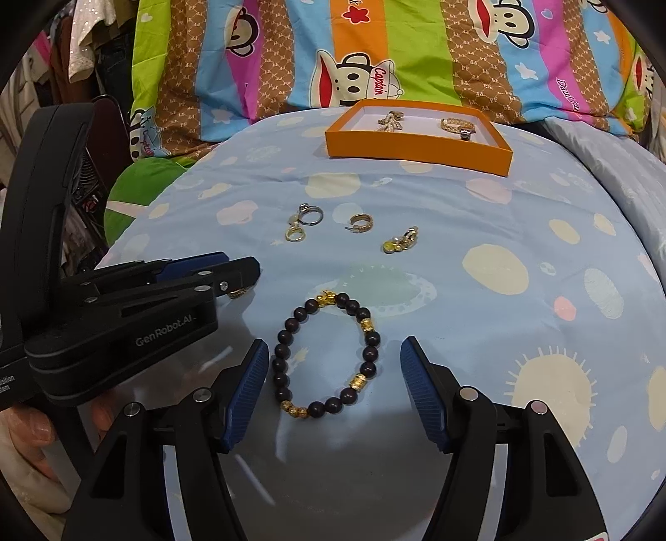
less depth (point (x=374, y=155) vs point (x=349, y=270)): Point (x=349, y=270)
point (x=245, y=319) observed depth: 15.0 centimetres
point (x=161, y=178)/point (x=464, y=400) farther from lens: Point (x=161, y=178)
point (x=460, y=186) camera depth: 20.8 centimetres
